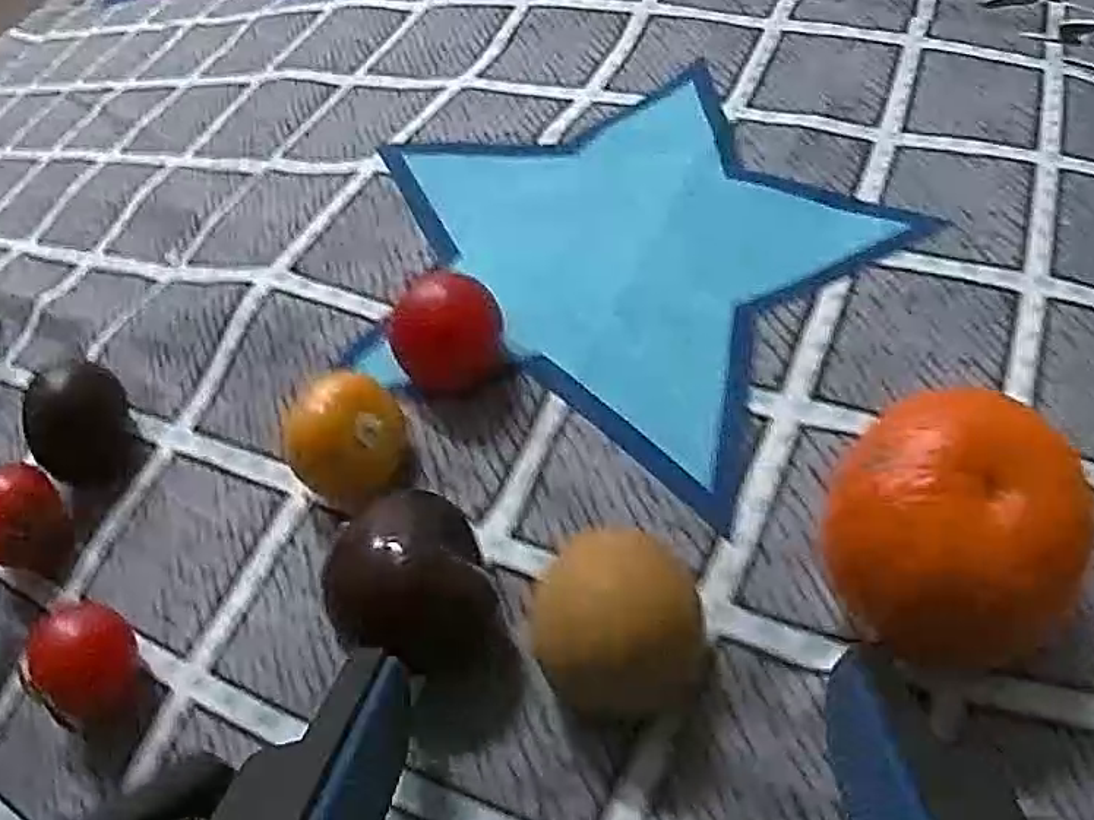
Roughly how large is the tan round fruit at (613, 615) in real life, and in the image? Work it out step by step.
Physical span ≈ 2.7 cm
Opposite edges: (599, 530), (631, 719)
Span in the image = √((631 − 599)² + (719 − 530)²) = 192 px
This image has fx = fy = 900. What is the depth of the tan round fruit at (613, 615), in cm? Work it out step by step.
Distance from the camera = focal length × physical span / span in the image = 900 × 2.7 / 192 = 12.7 cm
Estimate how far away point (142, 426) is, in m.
0.18
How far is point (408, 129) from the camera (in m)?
0.23
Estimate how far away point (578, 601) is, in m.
0.12
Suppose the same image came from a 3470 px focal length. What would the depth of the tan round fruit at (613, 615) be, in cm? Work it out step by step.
Distance from the camera = focal length × physical span / span in the image = 3470 × 2.7 / 192 = 48.8 cm
